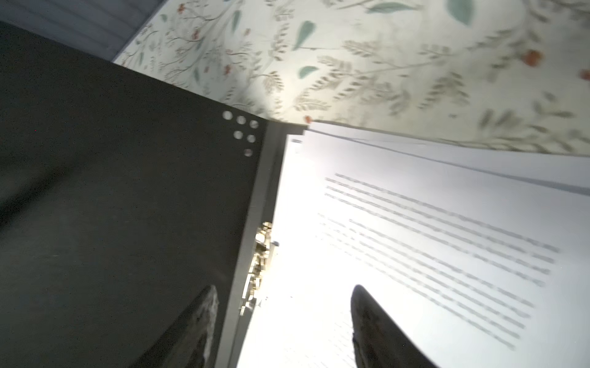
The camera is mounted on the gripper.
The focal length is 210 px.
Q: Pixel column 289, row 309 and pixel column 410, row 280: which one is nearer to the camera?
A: pixel column 410, row 280
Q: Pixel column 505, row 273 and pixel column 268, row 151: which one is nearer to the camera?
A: pixel column 505, row 273
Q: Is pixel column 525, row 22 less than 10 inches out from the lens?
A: Yes.
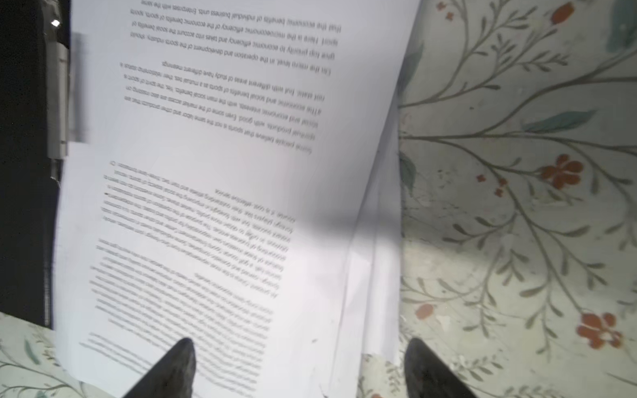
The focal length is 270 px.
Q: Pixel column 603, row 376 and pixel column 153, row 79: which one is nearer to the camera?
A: pixel column 603, row 376
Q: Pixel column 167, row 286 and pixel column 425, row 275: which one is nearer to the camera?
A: pixel column 425, row 275
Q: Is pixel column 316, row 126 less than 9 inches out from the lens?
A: Yes.
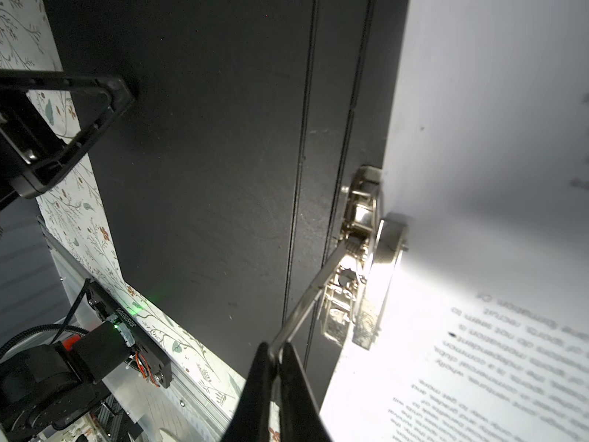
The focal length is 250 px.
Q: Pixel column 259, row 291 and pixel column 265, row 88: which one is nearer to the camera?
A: pixel column 265, row 88
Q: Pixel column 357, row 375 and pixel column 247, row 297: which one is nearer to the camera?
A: pixel column 357, row 375
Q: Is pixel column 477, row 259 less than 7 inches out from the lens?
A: Yes.
